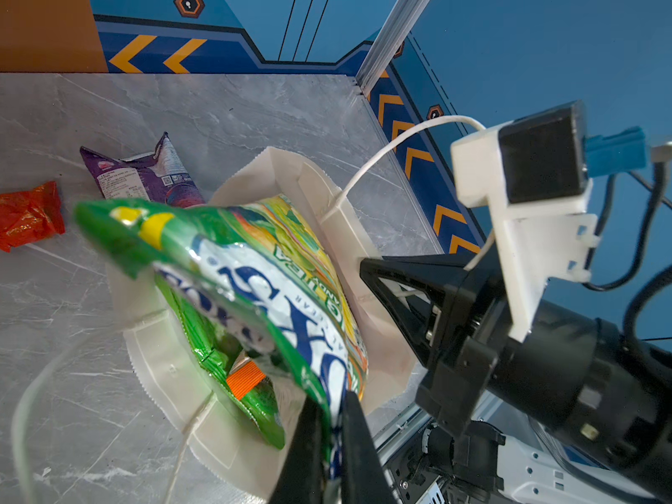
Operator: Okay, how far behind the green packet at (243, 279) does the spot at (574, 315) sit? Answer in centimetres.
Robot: 7.3
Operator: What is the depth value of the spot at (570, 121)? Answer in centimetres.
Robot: 10.2
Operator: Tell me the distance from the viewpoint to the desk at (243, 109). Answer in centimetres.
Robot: 56.5
